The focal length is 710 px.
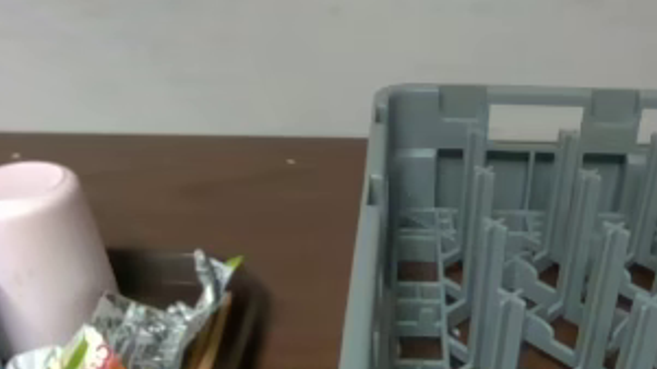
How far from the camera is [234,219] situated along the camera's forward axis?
50.0cm

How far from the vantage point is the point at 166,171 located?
1.874 ft

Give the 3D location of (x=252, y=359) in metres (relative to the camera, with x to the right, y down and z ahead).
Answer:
(-0.039, 0.091, 0.369)

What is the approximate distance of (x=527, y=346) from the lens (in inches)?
14.21

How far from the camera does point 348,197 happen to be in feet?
1.72

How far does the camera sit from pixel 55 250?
0.34 metres

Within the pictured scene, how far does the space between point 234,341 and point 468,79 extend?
0.32 meters

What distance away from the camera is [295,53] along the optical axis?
23.33 inches

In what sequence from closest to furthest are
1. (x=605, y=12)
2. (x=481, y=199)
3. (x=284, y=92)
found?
(x=481, y=199) < (x=605, y=12) < (x=284, y=92)

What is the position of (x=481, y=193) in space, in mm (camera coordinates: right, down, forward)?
(89, 5, 408)

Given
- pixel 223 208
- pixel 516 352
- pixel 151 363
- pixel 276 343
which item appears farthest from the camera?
pixel 223 208

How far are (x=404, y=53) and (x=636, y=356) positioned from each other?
1.204 feet

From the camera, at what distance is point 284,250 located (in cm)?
46.3

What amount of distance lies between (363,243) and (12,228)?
17.0 centimetres

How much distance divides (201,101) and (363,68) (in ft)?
0.46

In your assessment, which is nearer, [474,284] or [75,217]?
[75,217]

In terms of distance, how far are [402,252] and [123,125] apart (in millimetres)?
310

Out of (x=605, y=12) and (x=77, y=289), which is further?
(x=605, y=12)

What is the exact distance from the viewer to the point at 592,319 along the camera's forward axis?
32.6 centimetres

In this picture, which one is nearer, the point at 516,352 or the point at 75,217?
the point at 516,352

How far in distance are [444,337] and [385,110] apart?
13.2cm

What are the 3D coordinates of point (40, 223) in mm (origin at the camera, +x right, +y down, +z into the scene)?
(-133, 19, 339)

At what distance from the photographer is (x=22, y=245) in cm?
33.9
